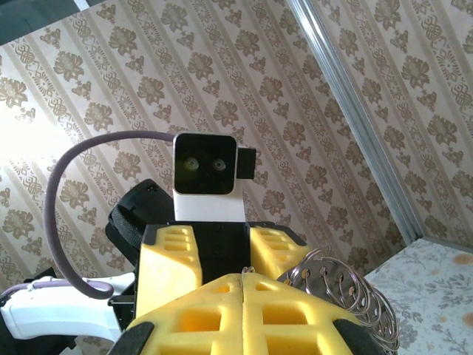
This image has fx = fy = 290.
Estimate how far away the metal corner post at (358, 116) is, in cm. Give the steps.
Real span ~ 5.4 cm
Edges: (347, 122), (365, 113)
Span in pixels = sqrt((365 - 347)**2 + (122 - 113)**2) = 20 px
Depth = focal length * real span / span in pixels = 290 * 5.4 / 20 = 78.3 cm
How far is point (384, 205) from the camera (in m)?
0.85
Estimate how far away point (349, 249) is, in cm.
83.7
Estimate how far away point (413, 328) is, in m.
0.56
